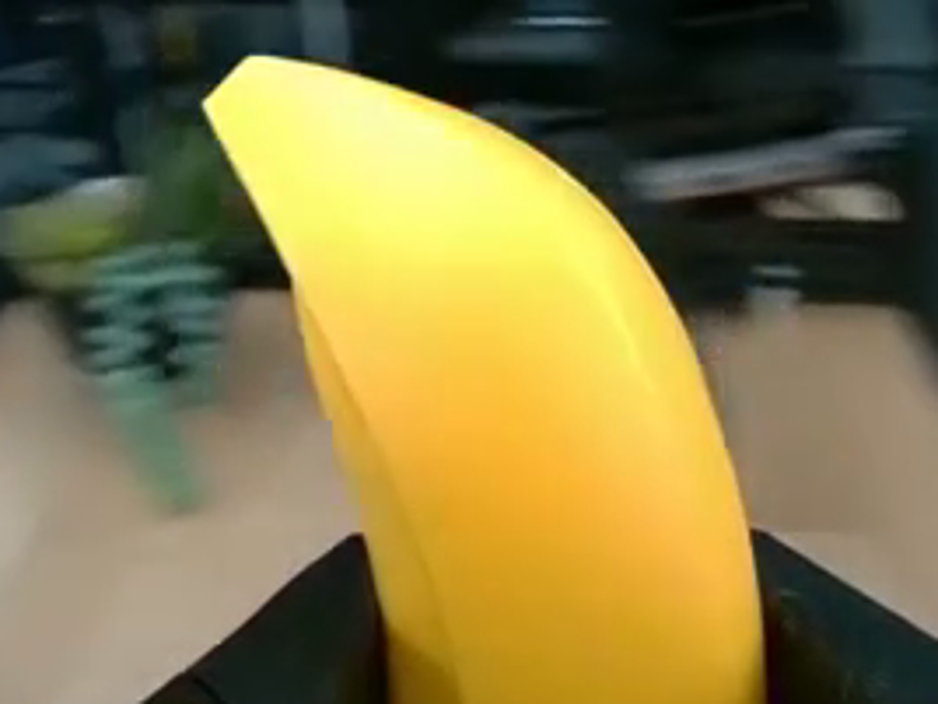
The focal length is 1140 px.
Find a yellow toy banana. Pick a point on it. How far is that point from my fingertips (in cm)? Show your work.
Where the fingertips would meet: pixel (560, 588), depth: about 11.0 cm
Yellow toy banana: pixel (495, 337), depth: about 8.1 cm
Forward = object depth - fingertip depth = 8.1 - 11.0 = -2.9 cm
Right of the fingertips: about -0.7 cm
Down from the fingertips: about -2.3 cm
Total distance = sqrt(forward^2 + right^2 + down^2) = sqrt((-2.9)^2 + (-0.7)^2 + (-2.3)^2) = 3.8 cm
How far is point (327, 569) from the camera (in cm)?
9.5
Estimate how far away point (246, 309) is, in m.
0.606
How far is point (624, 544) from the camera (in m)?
0.080
